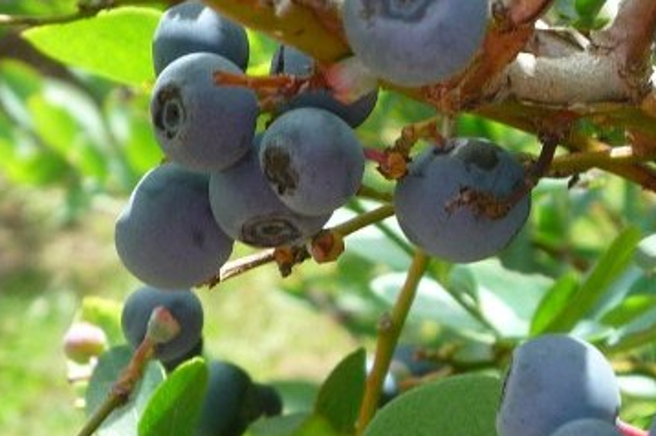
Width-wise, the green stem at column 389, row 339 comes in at 0.2 centimetres.
